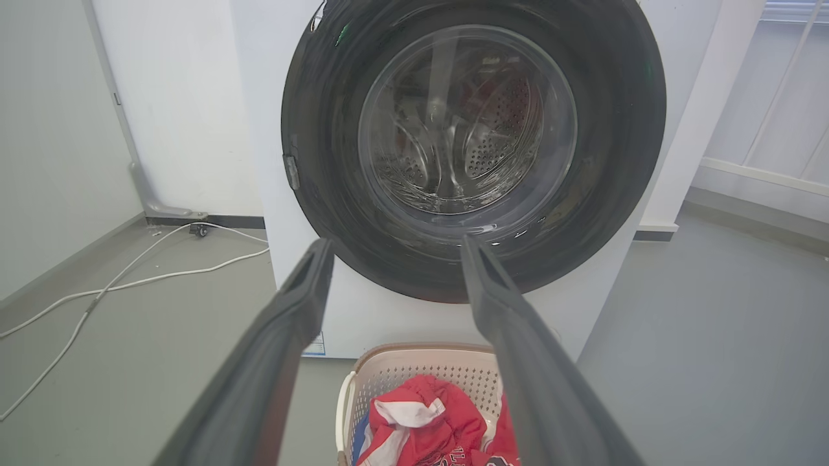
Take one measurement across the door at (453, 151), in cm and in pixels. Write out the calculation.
Actual span ~ 48.6 cm
Edges: (283, 151), (657, 151)
Span in pixels = 657 - 283 = 374 px
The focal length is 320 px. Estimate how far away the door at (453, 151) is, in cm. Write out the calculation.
Distance from the camera = focal length * actual span / span in pixels = 320 * 48.6 / 374 = 41.6 cm
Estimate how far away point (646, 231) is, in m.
1.213
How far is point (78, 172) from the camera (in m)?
0.868
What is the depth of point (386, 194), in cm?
51.7
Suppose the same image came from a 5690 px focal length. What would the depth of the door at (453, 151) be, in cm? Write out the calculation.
Distance from the camera = focal length * actual span / span in pixels = 5690 * 48.6 / 374 = 739.4 cm
